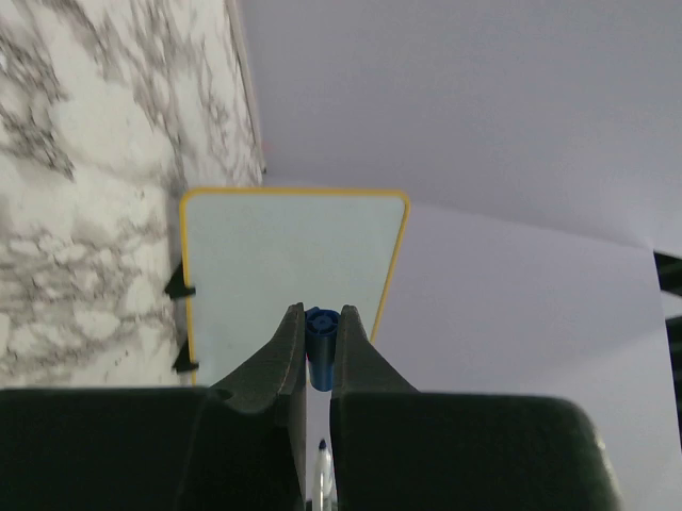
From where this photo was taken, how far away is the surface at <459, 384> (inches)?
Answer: 33.4 in
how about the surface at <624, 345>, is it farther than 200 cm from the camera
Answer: nope
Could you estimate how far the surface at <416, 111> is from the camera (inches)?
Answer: 27.6 in
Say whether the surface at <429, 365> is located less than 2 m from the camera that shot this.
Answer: yep
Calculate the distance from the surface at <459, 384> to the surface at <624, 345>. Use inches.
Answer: 15.1 in
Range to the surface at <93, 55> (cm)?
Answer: 29.4 cm
